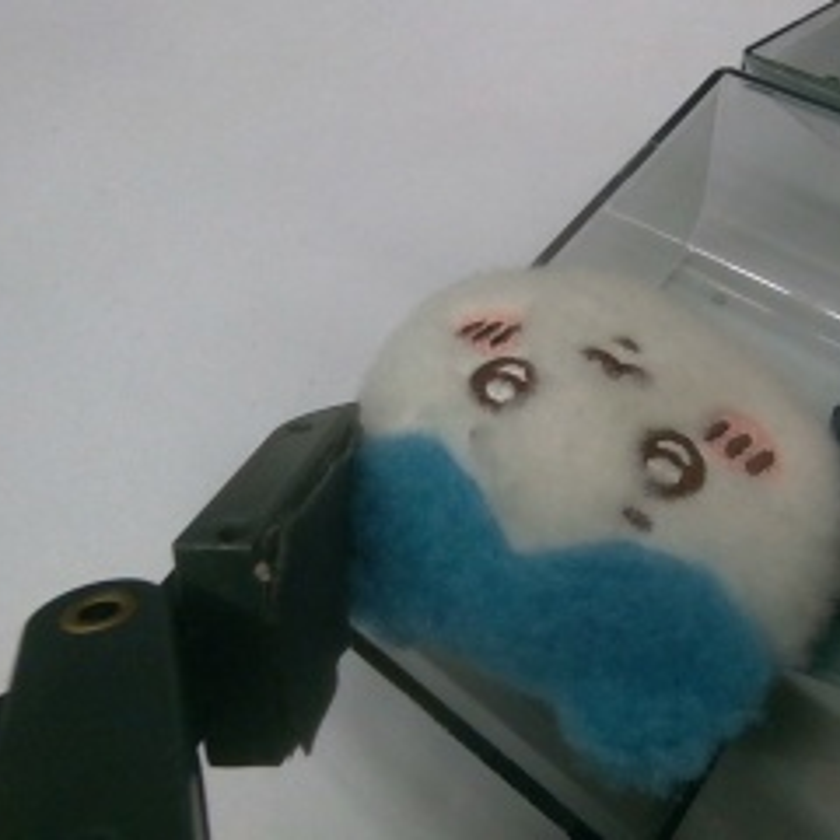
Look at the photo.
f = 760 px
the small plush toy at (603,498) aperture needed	2.1 in.
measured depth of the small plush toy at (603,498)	2.7 in.
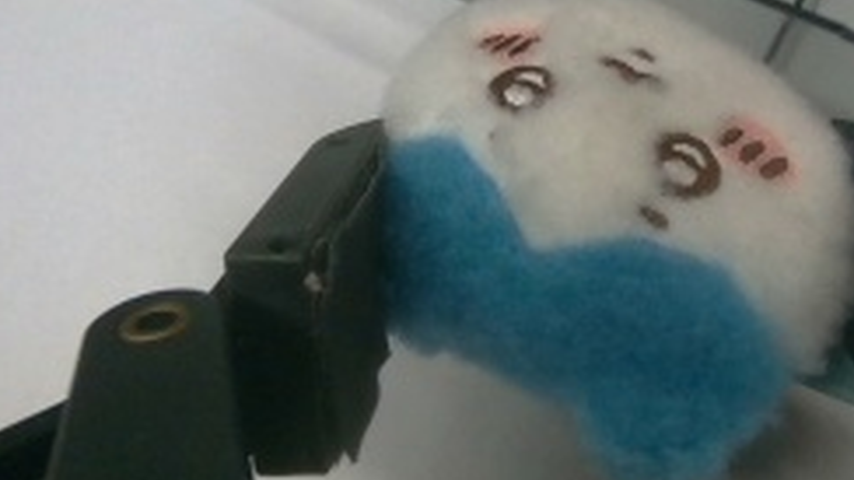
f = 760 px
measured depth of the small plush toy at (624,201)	2.7 in.
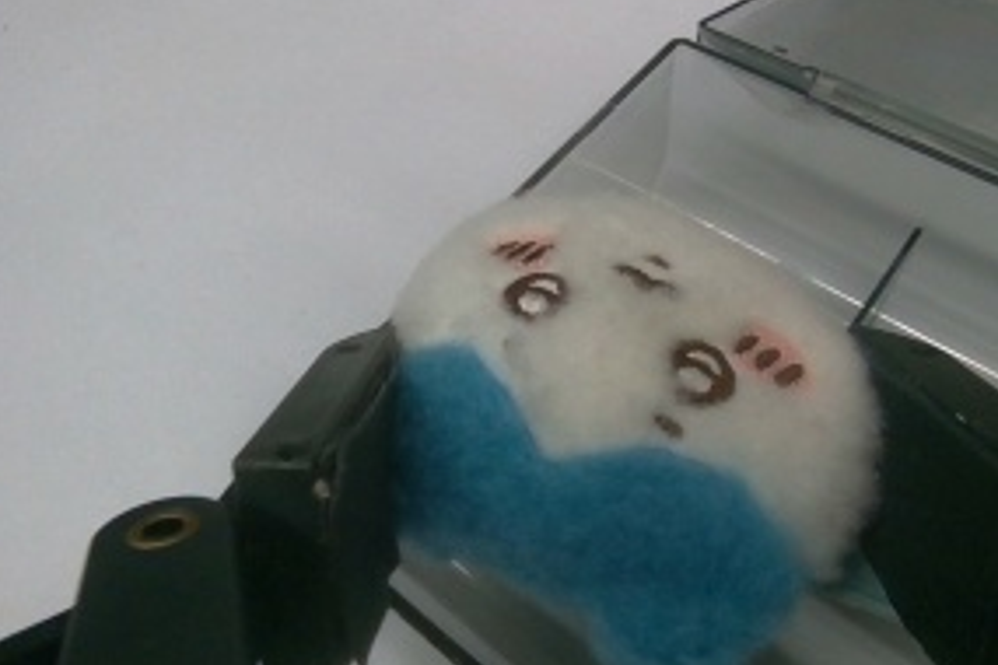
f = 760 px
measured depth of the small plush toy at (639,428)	2.6 in.
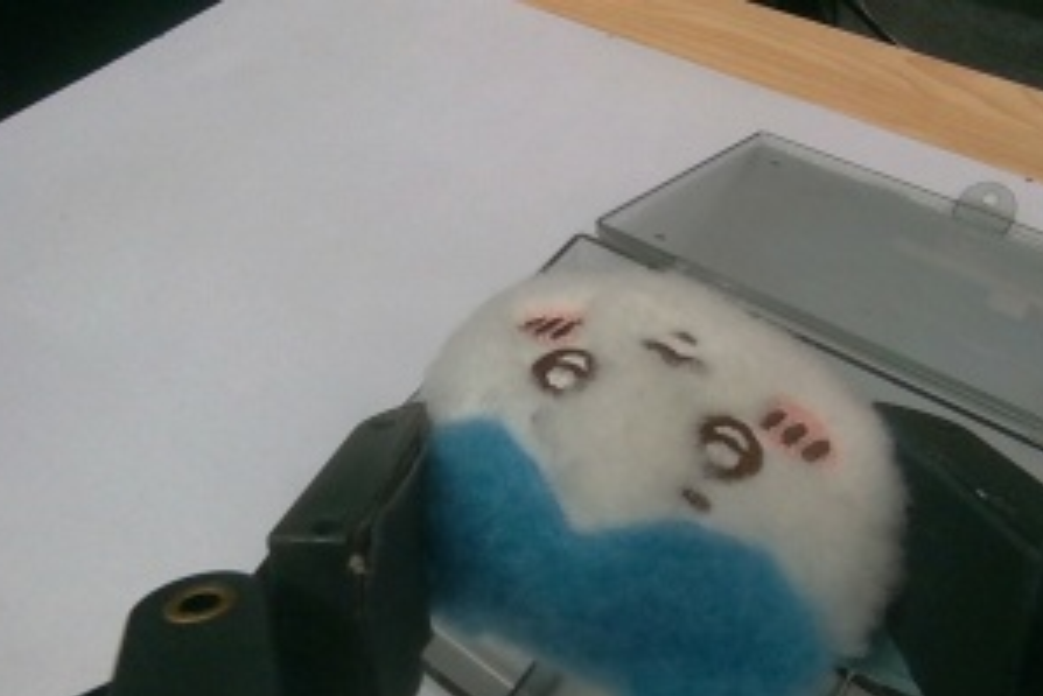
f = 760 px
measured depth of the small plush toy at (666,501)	2.7 in.
